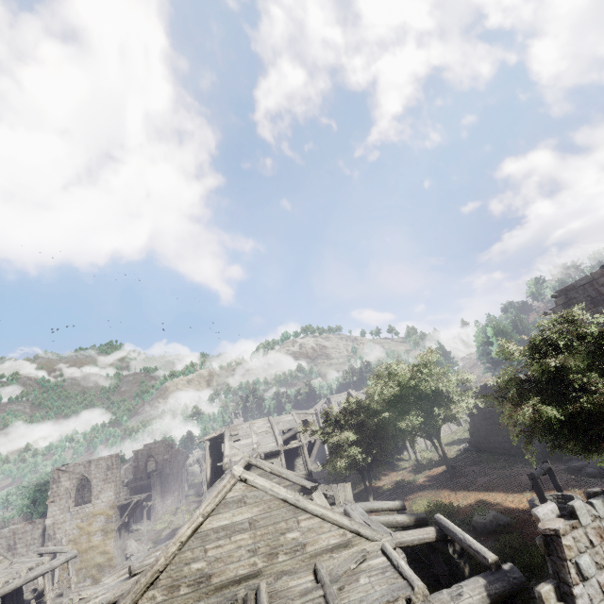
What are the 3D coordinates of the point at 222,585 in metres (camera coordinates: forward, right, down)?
(9.22, -2.43, 8.66)

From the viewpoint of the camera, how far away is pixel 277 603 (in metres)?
8.40

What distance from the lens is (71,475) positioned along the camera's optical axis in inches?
1271

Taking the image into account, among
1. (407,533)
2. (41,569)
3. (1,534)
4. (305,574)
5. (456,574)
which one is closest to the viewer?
(305,574)

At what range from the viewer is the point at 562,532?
23.5 feet

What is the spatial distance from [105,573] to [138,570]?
26.4m

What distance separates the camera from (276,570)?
9.52m

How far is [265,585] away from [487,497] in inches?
519

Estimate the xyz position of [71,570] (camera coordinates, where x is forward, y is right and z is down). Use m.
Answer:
(22.31, -17.05, 19.84)

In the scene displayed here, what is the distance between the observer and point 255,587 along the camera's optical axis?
8992 mm

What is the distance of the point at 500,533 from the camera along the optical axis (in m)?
13.0

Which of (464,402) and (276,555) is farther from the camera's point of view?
(464,402)

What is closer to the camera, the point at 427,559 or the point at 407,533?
the point at 407,533

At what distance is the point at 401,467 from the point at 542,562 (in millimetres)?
21874

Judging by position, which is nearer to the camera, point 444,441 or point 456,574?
point 456,574

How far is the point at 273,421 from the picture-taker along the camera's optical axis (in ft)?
101

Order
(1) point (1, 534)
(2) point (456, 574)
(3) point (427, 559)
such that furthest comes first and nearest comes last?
(1) point (1, 534)
(3) point (427, 559)
(2) point (456, 574)

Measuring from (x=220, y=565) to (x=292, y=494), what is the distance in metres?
2.89

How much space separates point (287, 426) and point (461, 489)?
16.3 meters

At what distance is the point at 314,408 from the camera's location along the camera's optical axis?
54625mm

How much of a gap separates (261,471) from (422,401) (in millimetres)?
12956

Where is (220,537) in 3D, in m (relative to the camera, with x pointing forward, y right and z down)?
(9.66, -2.61, 7.53)

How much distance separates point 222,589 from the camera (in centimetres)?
919
